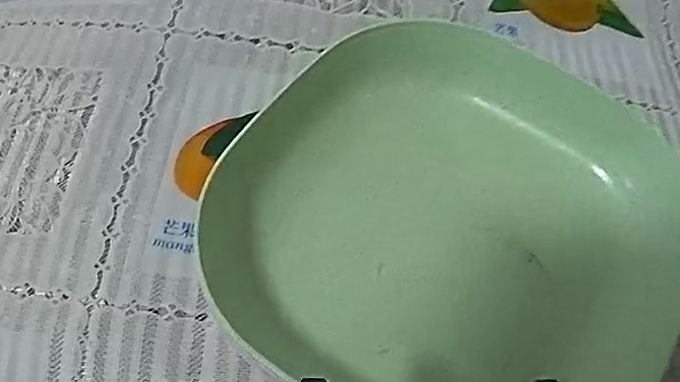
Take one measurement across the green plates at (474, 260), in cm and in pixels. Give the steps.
Real span ~ 14.5 cm
Opposite edges: (237, 136), (669, 362)
Span in pixels = sqrt((669 - 237)**2 + (362 - 136)**2) = 488 px
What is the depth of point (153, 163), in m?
0.21
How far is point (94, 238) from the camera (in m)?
0.19
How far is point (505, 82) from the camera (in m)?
0.22
